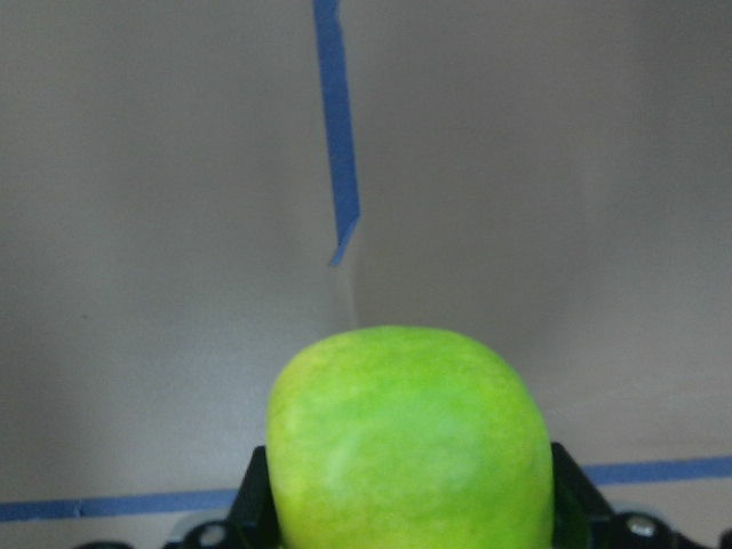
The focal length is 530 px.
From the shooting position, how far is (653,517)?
0.355 ft

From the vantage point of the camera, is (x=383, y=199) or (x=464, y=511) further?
(x=383, y=199)

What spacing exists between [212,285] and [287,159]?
7.0 centimetres

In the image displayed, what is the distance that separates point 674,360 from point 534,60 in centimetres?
15.2

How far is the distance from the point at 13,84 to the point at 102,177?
0.189ft

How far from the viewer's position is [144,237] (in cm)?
25.1

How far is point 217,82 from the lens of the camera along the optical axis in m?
0.236

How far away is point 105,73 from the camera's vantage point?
0.783 ft

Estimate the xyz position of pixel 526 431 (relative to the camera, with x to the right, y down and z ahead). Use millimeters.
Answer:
(53, 53, 179)

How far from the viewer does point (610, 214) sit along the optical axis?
23.8 cm

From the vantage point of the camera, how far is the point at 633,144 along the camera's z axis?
232 millimetres

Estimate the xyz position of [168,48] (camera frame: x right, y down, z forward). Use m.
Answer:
(-0.088, -0.100, 0.235)

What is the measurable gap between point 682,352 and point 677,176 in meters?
0.081

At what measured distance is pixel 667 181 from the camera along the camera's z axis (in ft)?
0.767

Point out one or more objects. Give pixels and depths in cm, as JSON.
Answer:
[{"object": "green apple", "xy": [411, 447], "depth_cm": 16.0}]

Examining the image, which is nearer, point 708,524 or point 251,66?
point 251,66

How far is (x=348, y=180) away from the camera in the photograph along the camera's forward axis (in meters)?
0.239

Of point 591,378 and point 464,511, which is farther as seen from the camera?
point 591,378
